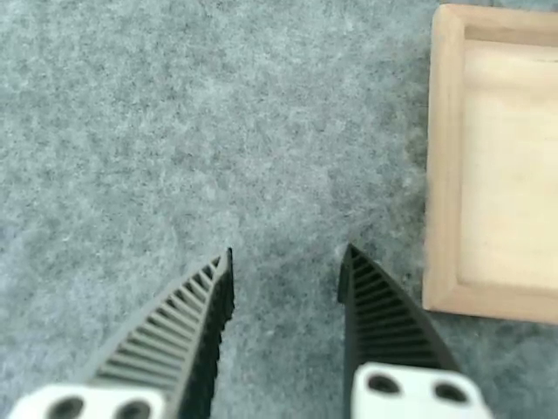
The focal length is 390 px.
The scene depth at the spot at pixel (318, 210) is 15.3 centimetres.
The camera is separated from the spot at pixel (55, 340) by 14.5 centimetres.
Of the spot at pixel (290, 15) and the spot at pixel (275, 323), the one with the larger depth is the spot at pixel (290, 15).
Taking depth into account, the spot at pixel (153, 130) and the spot at pixel (275, 323) are 9.1 centimetres apart.
